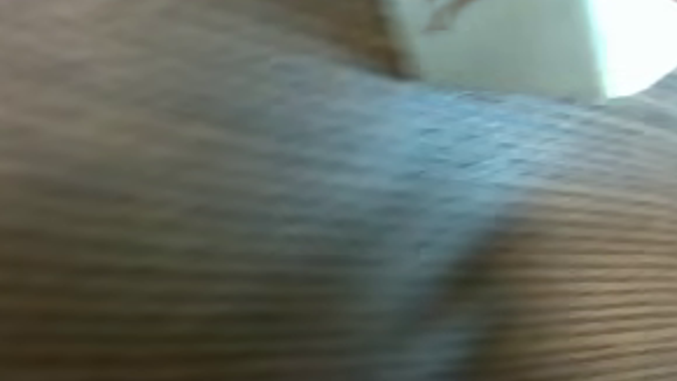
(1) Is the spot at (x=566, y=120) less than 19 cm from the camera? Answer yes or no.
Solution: Yes
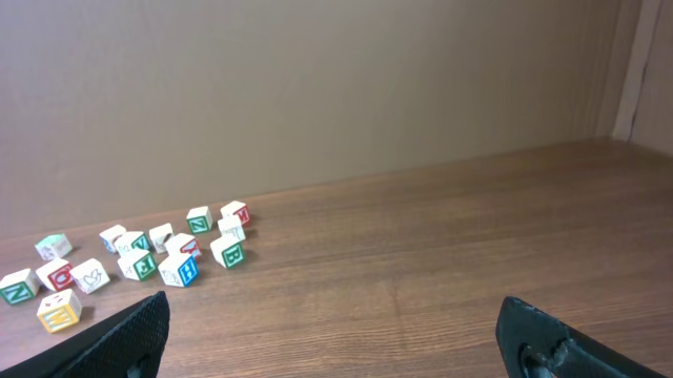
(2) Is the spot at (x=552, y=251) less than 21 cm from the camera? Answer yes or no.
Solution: No
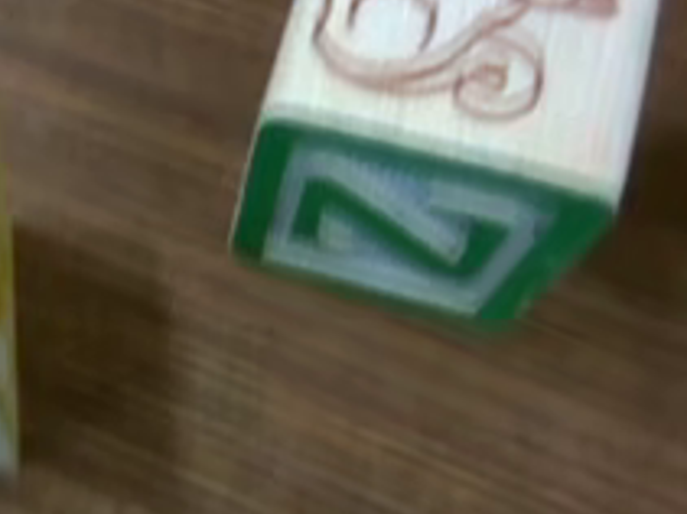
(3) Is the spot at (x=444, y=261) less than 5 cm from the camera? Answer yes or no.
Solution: No
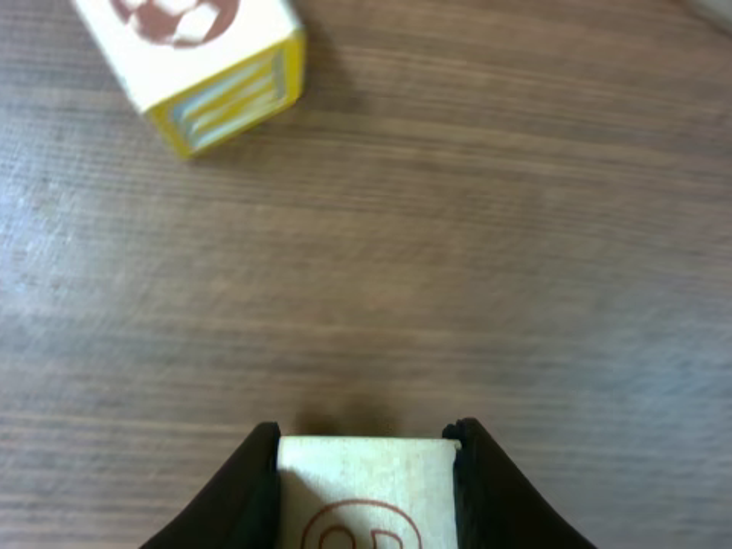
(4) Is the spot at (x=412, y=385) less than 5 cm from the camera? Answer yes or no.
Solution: No
